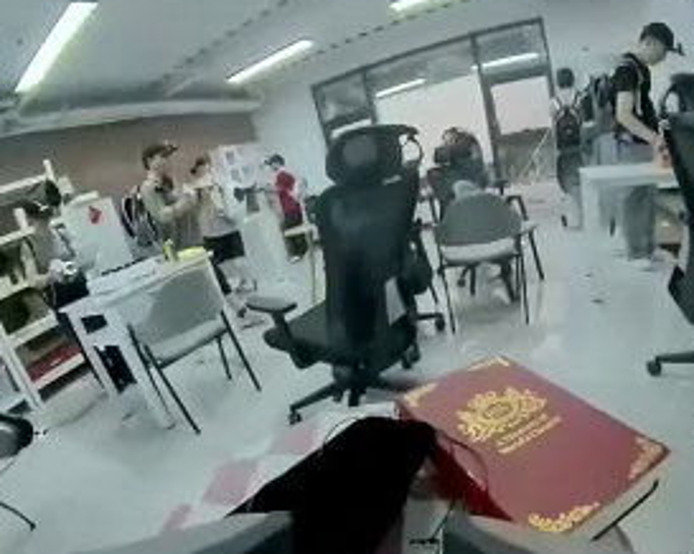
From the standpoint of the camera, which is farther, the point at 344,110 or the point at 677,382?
the point at 344,110

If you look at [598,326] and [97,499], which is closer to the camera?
[97,499]

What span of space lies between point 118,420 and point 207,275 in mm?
1252

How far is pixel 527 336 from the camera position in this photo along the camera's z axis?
194.1 centimetres

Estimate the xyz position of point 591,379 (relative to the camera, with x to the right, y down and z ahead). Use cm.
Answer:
(105.9, 42.3, 143.5)

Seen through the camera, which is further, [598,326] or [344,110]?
[344,110]

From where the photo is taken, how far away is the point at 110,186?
421.0 centimetres

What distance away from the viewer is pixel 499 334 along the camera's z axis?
6.687ft

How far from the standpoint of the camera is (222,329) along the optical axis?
2056 mm

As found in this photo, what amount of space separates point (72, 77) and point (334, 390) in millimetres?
4262

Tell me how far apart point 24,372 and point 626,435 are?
3.98 m

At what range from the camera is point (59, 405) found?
2641 millimetres

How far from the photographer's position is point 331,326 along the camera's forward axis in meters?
1.30

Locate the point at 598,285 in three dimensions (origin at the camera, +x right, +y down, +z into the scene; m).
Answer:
(1.694, 0.021, 2.300)

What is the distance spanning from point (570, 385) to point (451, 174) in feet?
7.63

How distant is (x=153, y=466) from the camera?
1.64 m

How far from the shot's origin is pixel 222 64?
13.999ft

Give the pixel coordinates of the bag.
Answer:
[344, 506]
